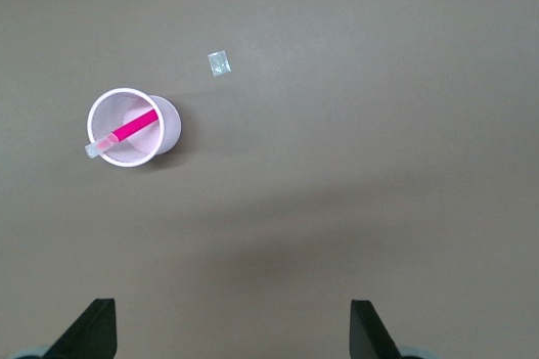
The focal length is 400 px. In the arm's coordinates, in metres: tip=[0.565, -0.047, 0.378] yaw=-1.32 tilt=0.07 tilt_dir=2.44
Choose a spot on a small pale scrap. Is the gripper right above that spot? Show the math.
Small pale scrap: pixel (219, 62)
Where the gripper would land: (269, 167)
Offset right in the image ≈ -0.065 m
Offset up in the image ≈ 0.142 m
Image right, in the arm's axes = (cos(yaw), sin(yaw)) = (cos(-1.32), sin(-1.32)) = (0.248, -0.969)
Image up, in the arm's axes = (-sin(yaw), cos(yaw)) = (0.969, 0.248)
Move = offset right * image right + offset up * image up = -0.065 * (0.248, -0.969) + 0.142 * (0.969, 0.248) = (0.121, 0.098) m
Goal = tip + move = (0.565, -0.047) + (0.121, 0.098) = (0.686, 0.051) m
Distance to move = sqrt(0.121^2 + 0.098^2) = 0.156 m
Lined up (within 0.02 m)? 0.156 >= 0.02, so no
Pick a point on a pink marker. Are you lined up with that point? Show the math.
Pink marker: pixel (96, 148)
Where the gripper would land: (269, 167)
Offset right in the image ≈ -0.191 m
Offset up in the image ≈ 0.040 m
Image right, in the arm's axes = (cos(yaw), sin(yaw)) = (cos(-1.32), sin(-1.32)) = (0.248, -0.969)
Image up, in the arm's axes = (-sin(yaw), cos(yaw)) = (0.969, 0.248)
Move = offset right * image right + offset up * image up = -0.191 * (0.248, -0.969) + 0.040 * (0.969, 0.248) = (-0.009, 0.195) m
Goal = tip + move = (0.565, -0.047) + (-0.009, 0.195) = (0.556, 0.148) m
Distance to move = sqrt((-0.009)^2 + 0.195^2) = 0.195 m
Lined up (within 0.02 m)? 0.195 >= 0.02, so no
